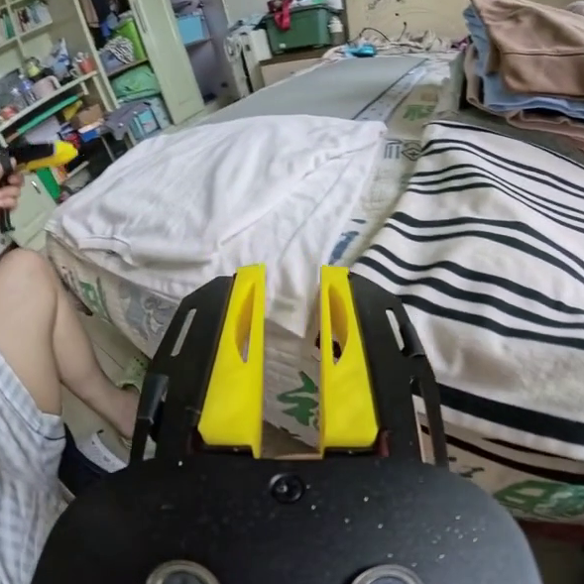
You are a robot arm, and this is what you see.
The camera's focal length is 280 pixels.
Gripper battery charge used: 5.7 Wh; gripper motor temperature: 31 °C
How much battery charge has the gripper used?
5.7 Wh
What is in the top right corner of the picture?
It is a stack of folded fabric items in brown and blue.
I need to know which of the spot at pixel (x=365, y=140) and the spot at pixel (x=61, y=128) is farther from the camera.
the spot at pixel (x=61, y=128)
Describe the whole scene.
A bed in a cluttered room has a white cloth, a black-and-white striped cloth and a stack of folded fabric on it. A person sits beside the bed on the left, holding a black and yellow device, and shelves full of household items stand behind. A black gripper with two yellow fingers fills the lower middle of the view.
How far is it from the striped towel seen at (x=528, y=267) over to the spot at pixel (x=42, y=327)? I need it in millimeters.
around 628 millimetres
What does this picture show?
A black gripper with yellow fingers points at a bed with clothes or cloths laid out on it, while a person sits at the left.
